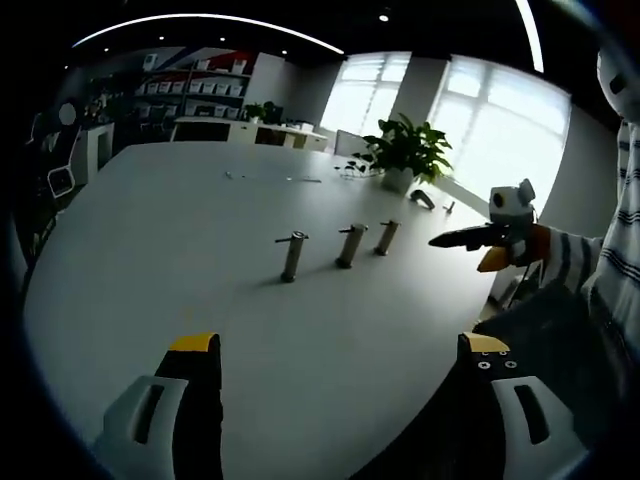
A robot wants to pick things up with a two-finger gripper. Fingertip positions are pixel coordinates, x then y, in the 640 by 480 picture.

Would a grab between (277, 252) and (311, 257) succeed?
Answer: Yes

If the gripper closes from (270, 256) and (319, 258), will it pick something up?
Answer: Yes

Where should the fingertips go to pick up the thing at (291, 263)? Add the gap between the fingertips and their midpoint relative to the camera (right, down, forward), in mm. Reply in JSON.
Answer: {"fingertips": [[278, 249], [310, 265]], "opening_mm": 43, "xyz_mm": [-47, 14, 237]}

